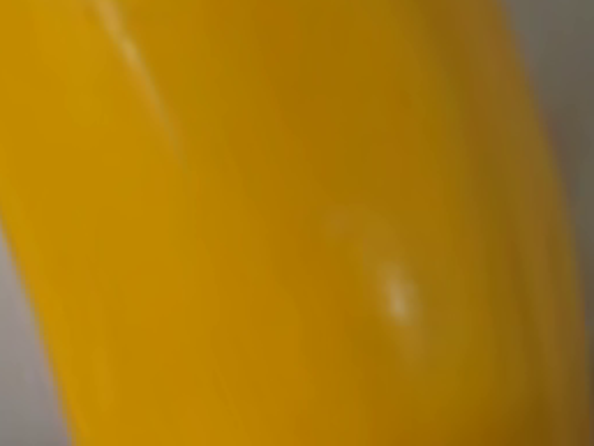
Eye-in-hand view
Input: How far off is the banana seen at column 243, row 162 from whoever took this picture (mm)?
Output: 72mm
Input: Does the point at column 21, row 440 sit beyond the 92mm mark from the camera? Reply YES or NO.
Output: YES
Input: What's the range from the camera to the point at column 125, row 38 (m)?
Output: 0.071m
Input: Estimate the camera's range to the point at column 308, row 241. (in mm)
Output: 74mm
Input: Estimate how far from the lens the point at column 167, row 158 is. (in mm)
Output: 73mm
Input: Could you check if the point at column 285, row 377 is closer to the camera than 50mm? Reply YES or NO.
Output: NO
